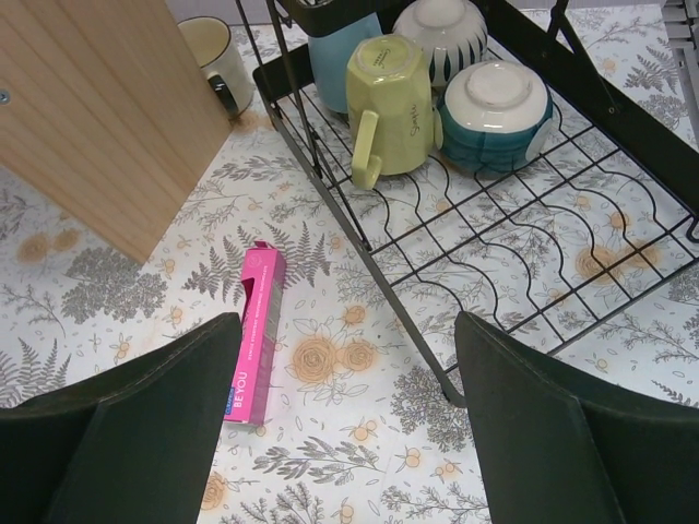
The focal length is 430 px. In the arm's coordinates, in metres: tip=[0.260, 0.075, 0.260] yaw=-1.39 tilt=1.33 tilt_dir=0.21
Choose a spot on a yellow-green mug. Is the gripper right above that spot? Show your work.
Yellow-green mug: at (394, 122)
Going straight down, the gripper lands at: (389, 412)
Error right in the image ≈ 0.020 m
Error up in the image ≈ 0.229 m
Image right, in the arm's axes = (cos(yaw), sin(yaw)) = (cos(-1.39), sin(-1.39)) = (0.180, -0.984)
Image up, in the arm's axes = (-sin(yaw), cos(yaw)) = (0.984, 0.180)
Move = error right × image right + error up × image up = 0.020 × (0.180, -0.984) + 0.229 × (0.984, 0.180) = (0.229, 0.022) m
Target = tip + move = (0.260, 0.075) + (0.229, 0.022) = (0.489, 0.097) m
Length of the move = √(0.229² + 0.022²) = 0.230 m
Lined up (within 0.02 m)? 0.230 ≥ 0.02, so no
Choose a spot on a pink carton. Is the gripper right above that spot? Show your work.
Pink carton: at (263, 272)
Going straight down, the gripper lands at: (389, 412)
Error right in the image ≈ -0.110 m
Error up in the image ≈ 0.122 m
Image right, in the arm's axes = (cos(yaw), sin(yaw)) = (cos(-1.39), sin(-1.39)) = (0.180, -0.984)
Image up, in the arm's axes = (-sin(yaw), cos(yaw)) = (0.984, 0.180)
Move = error right × image right + error up × image up = -0.110 × (0.180, -0.984) + 0.122 × (0.984, 0.180) = (0.100, 0.130) m
Target = tip + move = (0.260, 0.075) + (0.100, 0.130) = (0.360, 0.205) m
Length of the move = √(0.100² + 0.130²) = 0.164 m
Lined up (within 0.02 m)? 0.164 ≥ 0.02, so no
